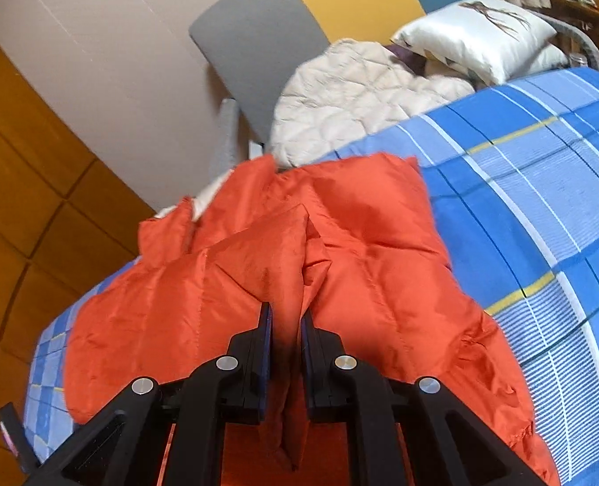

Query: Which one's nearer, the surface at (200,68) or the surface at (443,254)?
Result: the surface at (443,254)
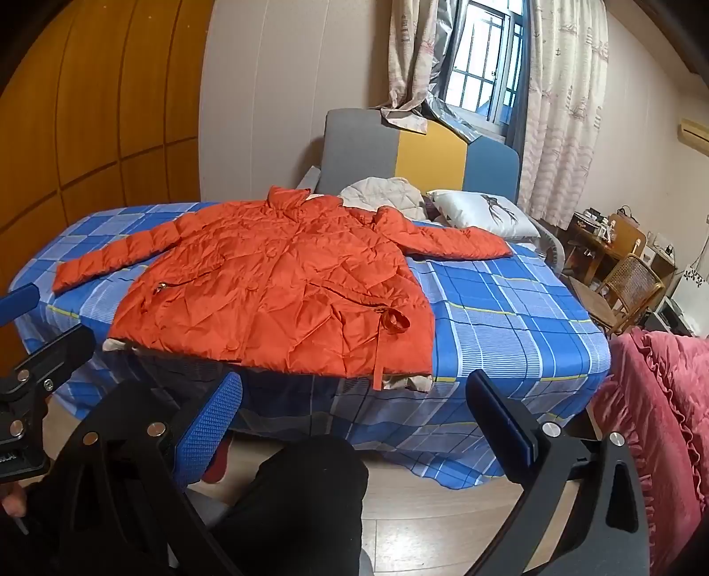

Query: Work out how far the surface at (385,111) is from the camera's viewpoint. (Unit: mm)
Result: 1207mm
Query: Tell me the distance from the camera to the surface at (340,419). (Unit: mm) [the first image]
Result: 66mm
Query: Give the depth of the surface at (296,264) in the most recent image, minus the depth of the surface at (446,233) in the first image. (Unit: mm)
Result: 230mm
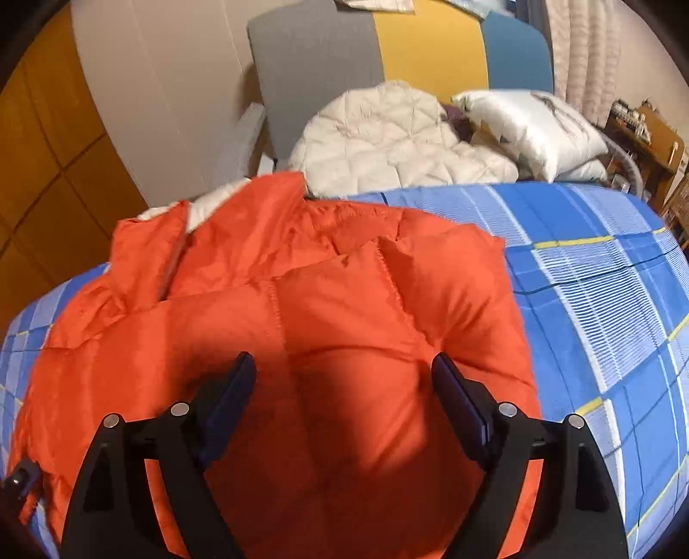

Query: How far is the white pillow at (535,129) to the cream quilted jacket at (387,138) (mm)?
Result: 382mm
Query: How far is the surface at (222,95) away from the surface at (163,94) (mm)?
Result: 313mm
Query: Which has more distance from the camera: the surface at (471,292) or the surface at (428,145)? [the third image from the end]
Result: the surface at (428,145)
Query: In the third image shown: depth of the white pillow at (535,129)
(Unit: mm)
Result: 427mm
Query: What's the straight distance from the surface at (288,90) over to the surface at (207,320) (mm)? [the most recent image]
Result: 812mm
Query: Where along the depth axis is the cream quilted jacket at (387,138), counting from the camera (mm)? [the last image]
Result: 584mm
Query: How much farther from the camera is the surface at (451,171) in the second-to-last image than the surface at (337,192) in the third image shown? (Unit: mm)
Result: 865mm
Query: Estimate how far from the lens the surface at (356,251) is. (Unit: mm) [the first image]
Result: 182mm
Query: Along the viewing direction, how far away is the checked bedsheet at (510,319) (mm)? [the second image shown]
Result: 489mm
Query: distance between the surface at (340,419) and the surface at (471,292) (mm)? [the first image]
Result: 163mm
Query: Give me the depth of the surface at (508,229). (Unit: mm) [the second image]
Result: 1095mm
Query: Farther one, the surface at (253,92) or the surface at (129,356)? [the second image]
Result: the surface at (253,92)
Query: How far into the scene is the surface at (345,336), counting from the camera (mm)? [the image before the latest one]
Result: 350mm
